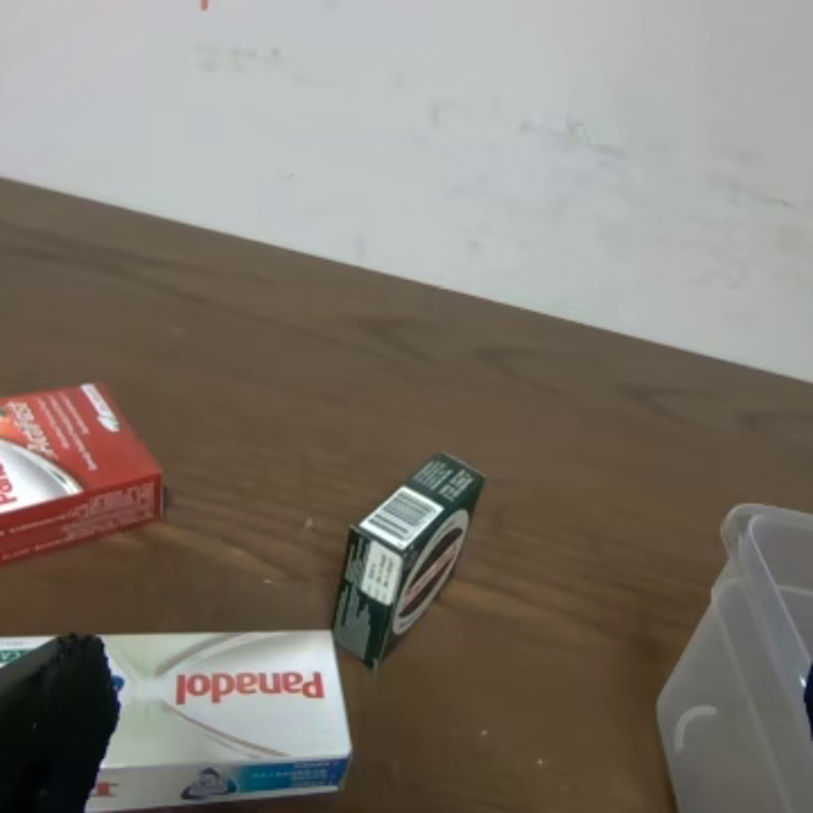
[request] Would advancing the gripper 30 cm along its pointing direction leave the fingertips short of the point level with the red box located at 23,470? Return JSON.
[reply] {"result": false}
[request] In this gripper-camera shot, is the white box located at 229,696 positioned within 7 cm of the fingertips, measured point to point? Return JSON.
[reply] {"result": false}
[request] The red box located at 23,470 stays where it is. Does the white box located at 229,696 need to move up or down in the image to get there? Return JSON.
[reply] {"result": "up"}
[request] Moving the white box located at 229,696 toward the small dark green box located at 405,543: is that a move to the left or to the right in this view? Return JSON.
[reply] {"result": "right"}
[request] Someone wants to drag the small dark green box located at 405,543 to the red box located at 23,470. Do they drag it right or left in the picture? Return JSON.
[reply] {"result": "left"}
[request] Using the small dark green box located at 405,543 as the anchor, which vertical direction in the image is the white box located at 229,696? Answer up or down. Return JSON.
[reply] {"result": "down"}
[request] Does a 27 cm forward stroke of the gripper leave the fingertips short of the small dark green box located at 405,543? Return JSON.
[reply] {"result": false}
